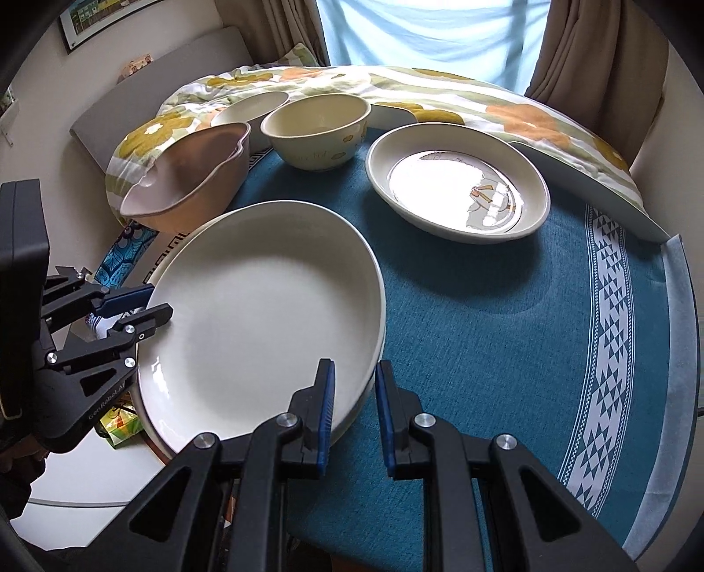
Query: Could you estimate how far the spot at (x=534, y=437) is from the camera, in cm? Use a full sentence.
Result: The z-distance from the camera to the spot at (x=534, y=437) is 12.9 cm.
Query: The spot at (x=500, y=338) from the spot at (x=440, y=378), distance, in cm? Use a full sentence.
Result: A string stretched from the spot at (x=500, y=338) to the spot at (x=440, y=378) would measure 5.2 cm.
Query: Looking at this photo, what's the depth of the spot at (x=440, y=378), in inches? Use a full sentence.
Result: The spot at (x=440, y=378) sits 6.2 in from the camera.
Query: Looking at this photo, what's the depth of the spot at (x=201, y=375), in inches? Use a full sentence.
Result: The range from the camera to the spot at (x=201, y=375) is 6.1 in.
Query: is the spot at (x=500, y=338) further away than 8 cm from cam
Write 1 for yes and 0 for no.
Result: 1
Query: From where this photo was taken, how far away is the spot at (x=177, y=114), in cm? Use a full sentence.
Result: The spot at (x=177, y=114) is at a depth of 68.2 cm.
